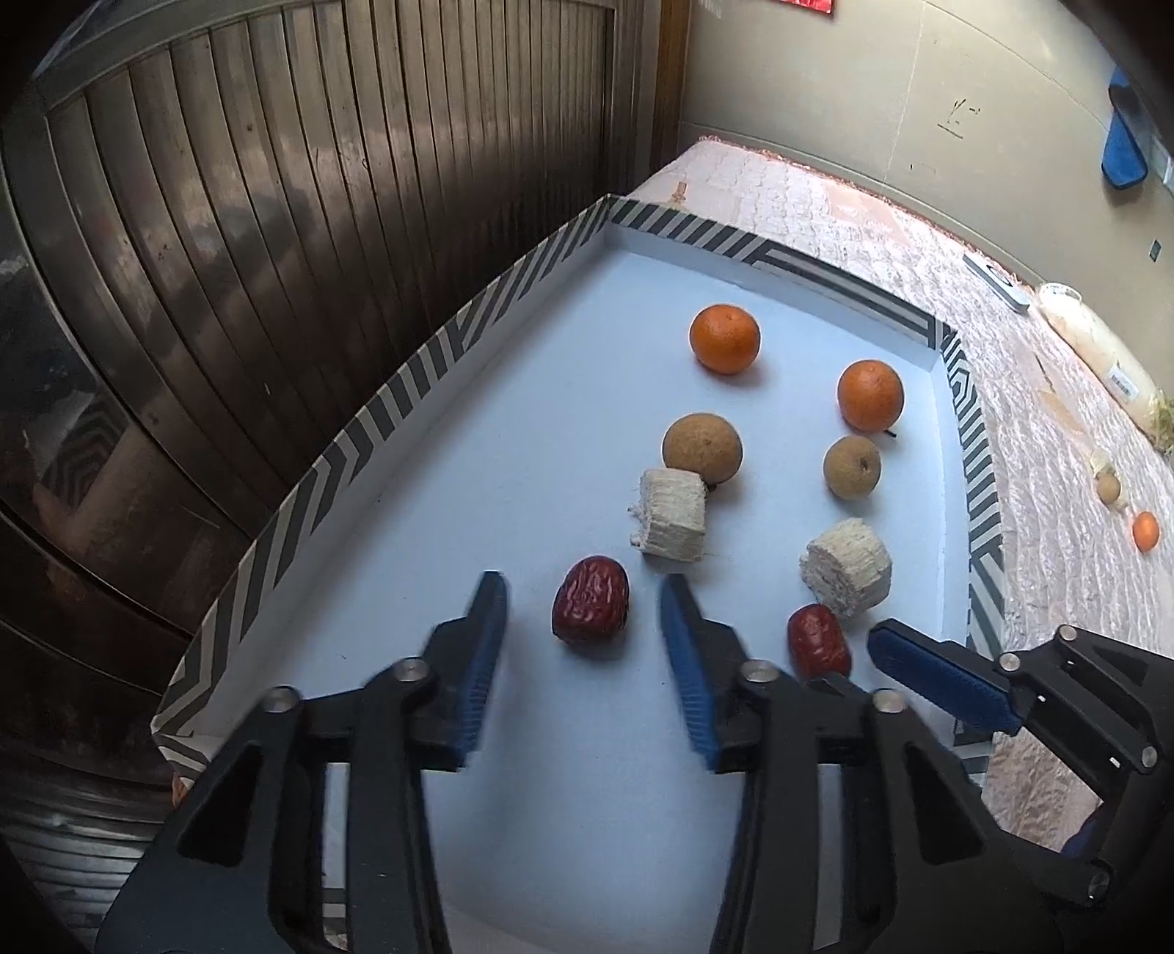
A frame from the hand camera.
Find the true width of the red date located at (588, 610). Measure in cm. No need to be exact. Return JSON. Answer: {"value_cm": 2}
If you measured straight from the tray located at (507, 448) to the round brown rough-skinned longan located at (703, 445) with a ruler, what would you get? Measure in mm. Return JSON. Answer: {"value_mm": 72}
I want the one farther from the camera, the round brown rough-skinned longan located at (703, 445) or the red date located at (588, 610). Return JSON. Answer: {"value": "round brown rough-skinned longan"}
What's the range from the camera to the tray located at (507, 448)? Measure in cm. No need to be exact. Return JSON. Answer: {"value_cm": 17}
